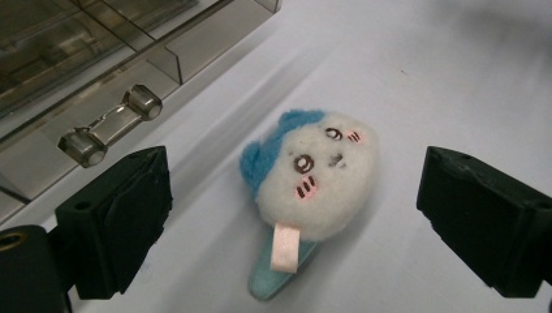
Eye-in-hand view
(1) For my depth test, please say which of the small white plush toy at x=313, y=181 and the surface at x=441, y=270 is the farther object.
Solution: surface at x=441, y=270
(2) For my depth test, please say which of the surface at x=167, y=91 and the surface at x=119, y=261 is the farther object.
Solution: surface at x=167, y=91
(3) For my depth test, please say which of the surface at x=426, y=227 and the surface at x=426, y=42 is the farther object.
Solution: surface at x=426, y=42
